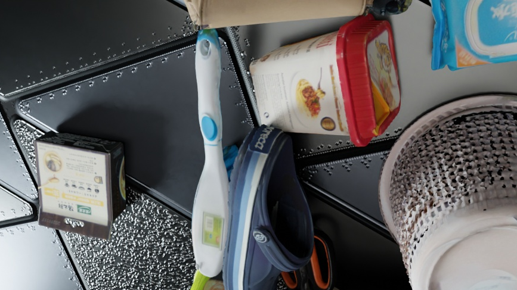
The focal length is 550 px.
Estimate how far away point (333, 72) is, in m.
0.50
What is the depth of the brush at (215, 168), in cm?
62.5
